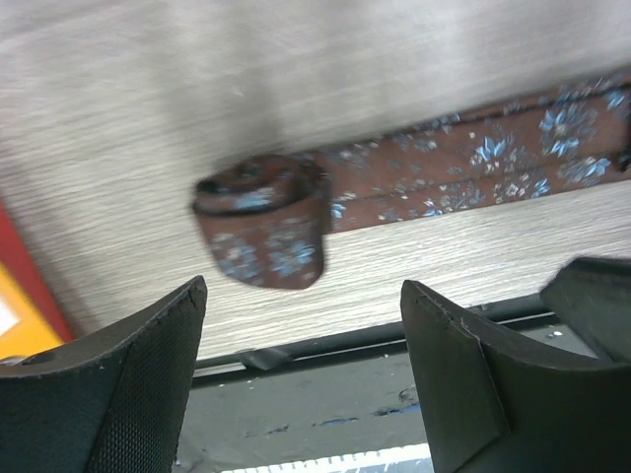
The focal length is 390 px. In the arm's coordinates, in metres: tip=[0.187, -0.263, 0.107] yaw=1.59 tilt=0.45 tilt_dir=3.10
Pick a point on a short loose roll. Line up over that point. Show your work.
Short loose roll: at (261, 233)
Where the gripper would land: (306, 255)
Gap right in the image ≈ -0.020 m
Gap up in the image ≈ 0.008 m
Image right, in the arm's axes = (cos(yaw), sin(yaw)) = (cos(1.59), sin(1.59)) = (-0.019, 1.000)
Image up, in the arm's axes = (-sin(yaw), cos(yaw)) = (-1.000, -0.019)
Move = gap right × image right + gap up × image up = -0.020 × (-0.019, 1.000) + 0.008 × (-1.000, -0.019) = (-0.008, -0.020) m
Goal = tip + move = (0.187, -0.263) + (-0.008, -0.020) = (0.179, -0.283) m
Length of the move = √((-0.008)² + (-0.020)²) = 0.022 m
Lined up before moving (within 0.02 m)? 0.022 ≥ 0.02, so no
